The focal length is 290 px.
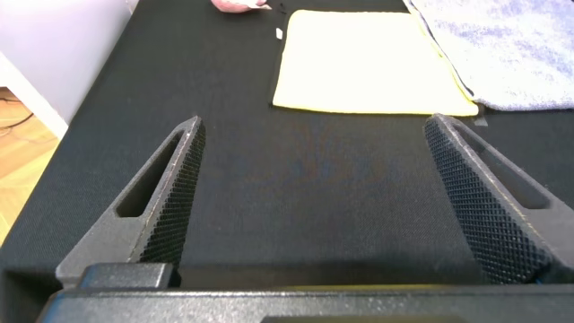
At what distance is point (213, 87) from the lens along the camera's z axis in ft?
1.50

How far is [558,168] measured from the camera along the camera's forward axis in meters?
0.36

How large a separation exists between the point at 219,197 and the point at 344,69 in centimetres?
29.3

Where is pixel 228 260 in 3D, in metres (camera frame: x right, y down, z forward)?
(-0.054, 0.102, 0.294)

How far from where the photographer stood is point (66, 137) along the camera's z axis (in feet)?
1.31

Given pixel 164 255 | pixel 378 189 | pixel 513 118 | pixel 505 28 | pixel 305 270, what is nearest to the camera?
pixel 164 255

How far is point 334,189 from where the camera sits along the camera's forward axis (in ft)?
1.14

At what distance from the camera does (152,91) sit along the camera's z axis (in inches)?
17.93

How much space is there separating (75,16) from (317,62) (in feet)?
1.33

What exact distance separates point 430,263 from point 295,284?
139mm

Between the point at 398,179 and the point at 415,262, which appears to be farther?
the point at 398,179

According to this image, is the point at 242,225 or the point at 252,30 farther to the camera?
the point at 252,30

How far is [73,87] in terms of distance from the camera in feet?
1.48

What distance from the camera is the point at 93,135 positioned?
403 millimetres

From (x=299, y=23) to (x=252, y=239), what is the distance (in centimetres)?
42.4

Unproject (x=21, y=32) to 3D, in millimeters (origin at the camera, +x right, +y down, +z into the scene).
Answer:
(-343, -168, 379)

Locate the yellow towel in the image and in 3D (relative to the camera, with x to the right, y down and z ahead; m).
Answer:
(363, 63), at (0.137, -0.162, 0.482)

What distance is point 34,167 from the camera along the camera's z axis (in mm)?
1145
